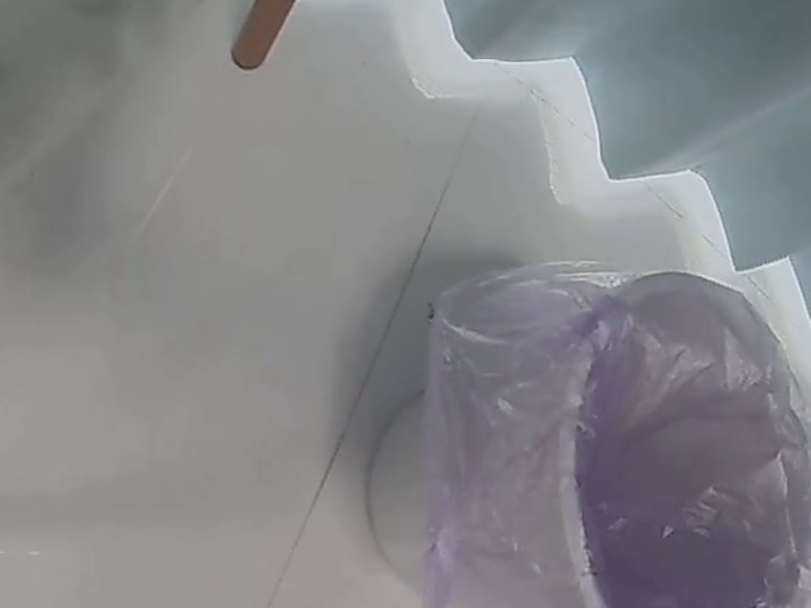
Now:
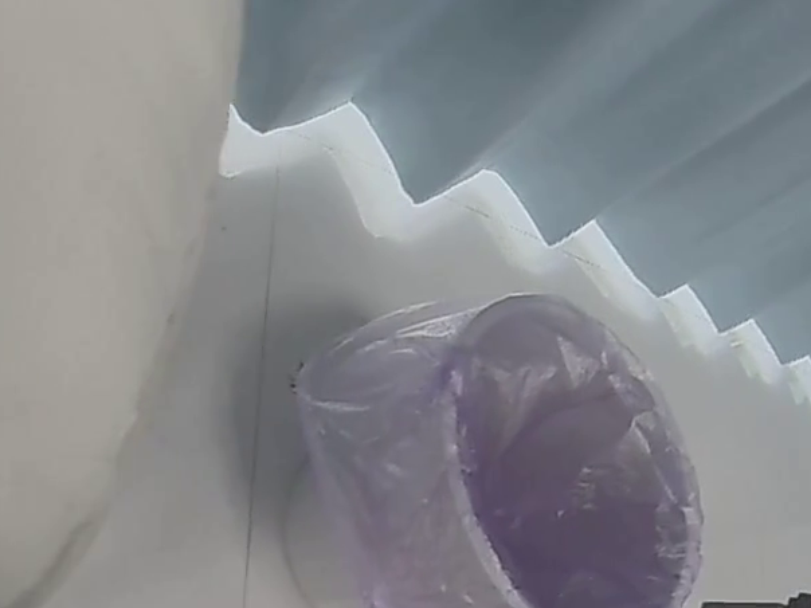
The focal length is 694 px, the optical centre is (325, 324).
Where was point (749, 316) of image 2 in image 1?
out of view
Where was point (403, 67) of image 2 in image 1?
[634, 35]
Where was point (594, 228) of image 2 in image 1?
[787, 266]
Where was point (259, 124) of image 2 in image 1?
[470, 47]
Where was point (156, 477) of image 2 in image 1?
[265, 360]
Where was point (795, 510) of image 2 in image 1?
out of view
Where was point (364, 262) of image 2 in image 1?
[541, 222]
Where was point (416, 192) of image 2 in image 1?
[614, 169]
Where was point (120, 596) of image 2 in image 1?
[190, 462]
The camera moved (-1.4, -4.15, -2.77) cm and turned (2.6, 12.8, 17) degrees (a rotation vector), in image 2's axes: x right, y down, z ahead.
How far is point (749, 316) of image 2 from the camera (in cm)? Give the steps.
Match in image 1: out of view, so can't triangulate
Estimated depth ≈ 100.9 cm
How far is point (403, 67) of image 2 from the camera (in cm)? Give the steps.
Match in image 1: (634, 35)
Lens distortion: too large to triangulate
Estimated depth ≈ 74.7 cm
